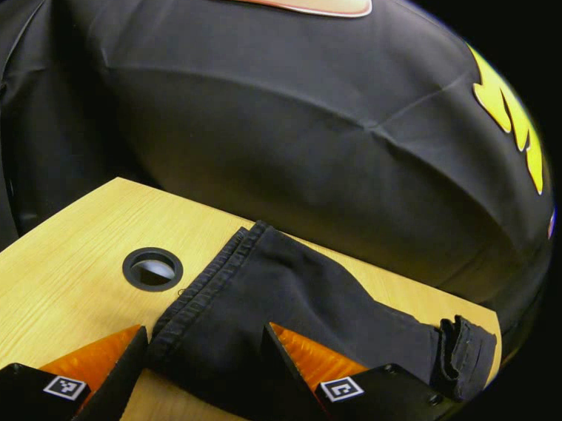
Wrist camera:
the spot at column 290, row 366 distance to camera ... 0.09 metres.
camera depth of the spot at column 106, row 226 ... 0.19 metres.
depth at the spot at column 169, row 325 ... 0.13 metres.
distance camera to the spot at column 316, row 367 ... 0.09 metres.
